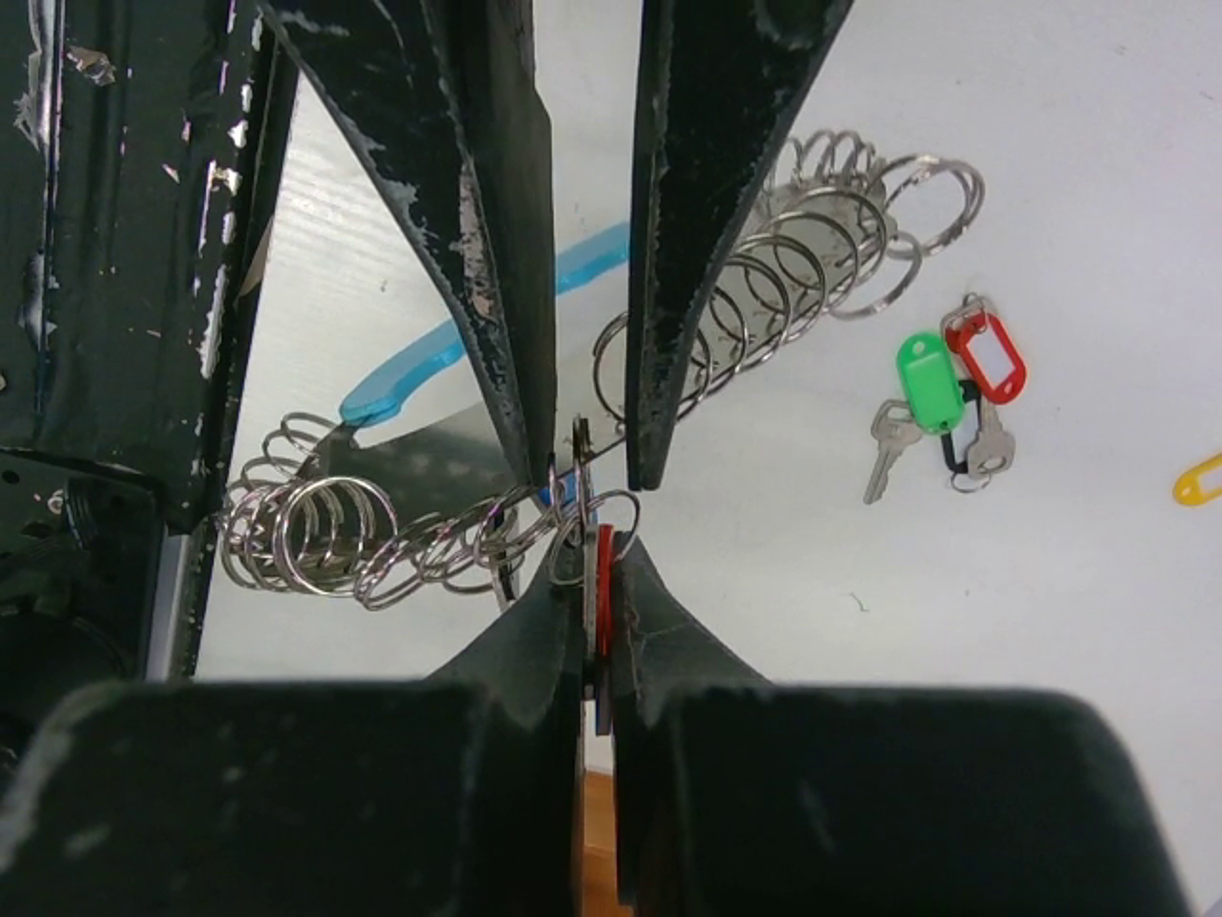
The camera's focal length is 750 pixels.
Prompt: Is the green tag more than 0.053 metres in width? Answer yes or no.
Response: no

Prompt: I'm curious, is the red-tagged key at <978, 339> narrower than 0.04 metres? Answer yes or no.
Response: yes

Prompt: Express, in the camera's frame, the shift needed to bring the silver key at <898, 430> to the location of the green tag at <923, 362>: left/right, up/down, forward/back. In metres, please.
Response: 0.005 metres right; 0.029 metres up; 0.016 metres back

